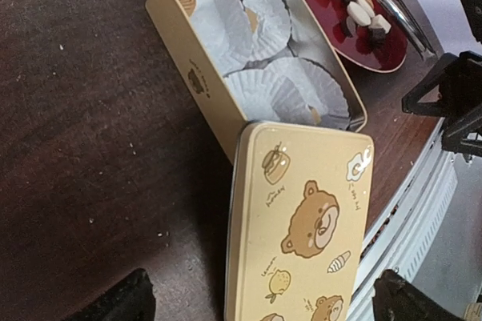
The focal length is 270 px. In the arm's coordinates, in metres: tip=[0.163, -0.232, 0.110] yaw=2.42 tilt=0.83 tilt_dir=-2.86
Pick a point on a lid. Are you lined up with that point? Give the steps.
Lid: at (299, 196)
Spot straight below the gripper: (192, 253)
Error right in the picture ≈ 0.057 m
Error up in the picture ≈ 0.041 m
Picture right, in the arm's axes = (cos(yaw), sin(yaw)) = (cos(2.42), sin(2.42)) = (-0.751, 0.661)
Picture up, in the arm's axes = (-sin(yaw), cos(yaw)) = (-0.661, -0.751)
Move = error right · picture right + error up · picture up = 0.057 · (-0.751, 0.661) + 0.041 · (-0.661, -0.751) = (-0.070, 0.007) m
Goal = tip + move = (0.163, -0.232) + (-0.070, 0.007) = (0.093, -0.225) m
Length of the move = √((-0.070)² + 0.007²) = 0.070 m
Lined up (within 0.02 m)? 0.070 ≥ 0.02, so no
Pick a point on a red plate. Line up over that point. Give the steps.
Red plate: at (385, 58)
Spot straight below the gripper: (192, 253)
Error right in the picture ≈ 0.256 m
Error up in the picture ≈ 0.242 m
Picture right, in the arm's axes = (cos(yaw), sin(yaw)) = (cos(2.42), sin(2.42)) = (-0.751, 0.661)
Picture up, in the arm's axes = (-sin(yaw), cos(yaw)) = (-0.661, -0.751)
Move = error right · picture right + error up · picture up = 0.256 · (-0.751, 0.661) + 0.242 · (-0.661, -0.751) = (-0.352, -0.013) m
Goal = tip + move = (0.163, -0.232) + (-0.352, -0.013) = (-0.189, -0.245) m
Length of the move = √((-0.352)² + (-0.013)²) = 0.352 m
Lined up before moving (within 0.02 m)? 0.352 ≥ 0.02, so no
